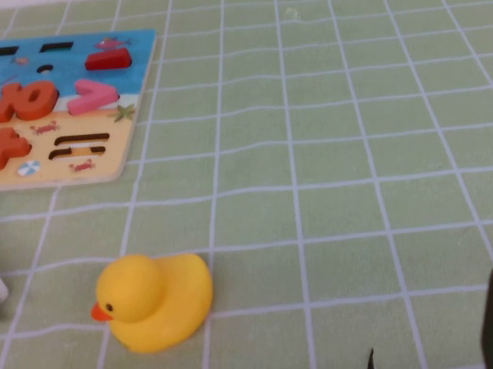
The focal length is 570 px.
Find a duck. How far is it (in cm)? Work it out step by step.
Pixel: (152, 302)
Edges: (95, 303), (211, 303)
Size in the image = 211 - 95 = 116 px
True size ~ 5.8 cm
Distance = focal length * true size / size in the image = 570 * 5.8 / 116 = 28.5 cm
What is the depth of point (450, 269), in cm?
32.8
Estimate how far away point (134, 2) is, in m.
0.57
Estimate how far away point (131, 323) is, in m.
0.29
